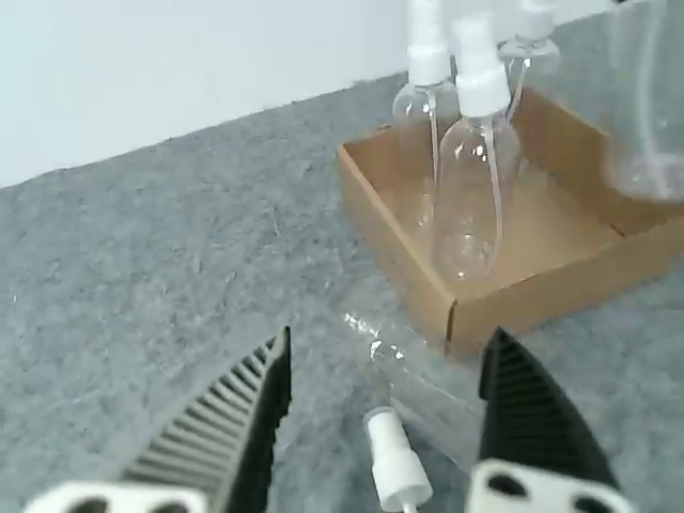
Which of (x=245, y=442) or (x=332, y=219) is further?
(x=332, y=219)

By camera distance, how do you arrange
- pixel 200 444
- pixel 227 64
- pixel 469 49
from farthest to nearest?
pixel 227 64
pixel 469 49
pixel 200 444

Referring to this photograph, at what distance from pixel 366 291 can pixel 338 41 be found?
0.915 feet

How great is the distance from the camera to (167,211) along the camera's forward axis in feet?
1.101

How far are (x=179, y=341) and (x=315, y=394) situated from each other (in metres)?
0.083

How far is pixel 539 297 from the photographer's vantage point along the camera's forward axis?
0.231m

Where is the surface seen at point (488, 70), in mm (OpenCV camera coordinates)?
(65, -83, 212)

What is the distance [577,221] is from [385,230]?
13.1 cm

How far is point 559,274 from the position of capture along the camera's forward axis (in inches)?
8.86

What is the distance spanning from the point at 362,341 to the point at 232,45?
1.001ft

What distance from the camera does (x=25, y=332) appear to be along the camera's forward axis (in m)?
0.277

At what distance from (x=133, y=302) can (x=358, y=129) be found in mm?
206

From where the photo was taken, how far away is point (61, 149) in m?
0.417

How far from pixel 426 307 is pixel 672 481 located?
0.122 m

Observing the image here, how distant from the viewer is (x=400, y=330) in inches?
9.84

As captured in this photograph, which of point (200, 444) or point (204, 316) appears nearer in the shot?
point (200, 444)

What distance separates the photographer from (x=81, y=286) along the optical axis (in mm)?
295

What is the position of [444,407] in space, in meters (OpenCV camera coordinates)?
(0.048, 0.068, 0.223)

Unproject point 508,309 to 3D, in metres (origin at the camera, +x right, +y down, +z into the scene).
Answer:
(0.079, 0.024, 0.228)

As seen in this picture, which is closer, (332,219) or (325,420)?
(325,420)

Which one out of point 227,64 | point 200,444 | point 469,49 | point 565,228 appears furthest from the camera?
point 227,64

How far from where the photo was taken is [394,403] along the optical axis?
226mm

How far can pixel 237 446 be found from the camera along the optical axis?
8.4 centimetres
